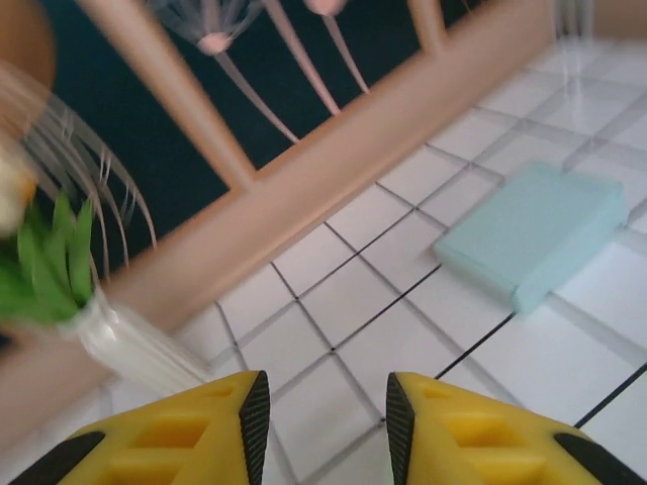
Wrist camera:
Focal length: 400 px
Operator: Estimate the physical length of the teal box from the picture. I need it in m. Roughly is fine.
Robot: 0.16
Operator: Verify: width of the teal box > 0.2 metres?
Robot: no
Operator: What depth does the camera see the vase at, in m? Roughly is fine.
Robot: 0.39
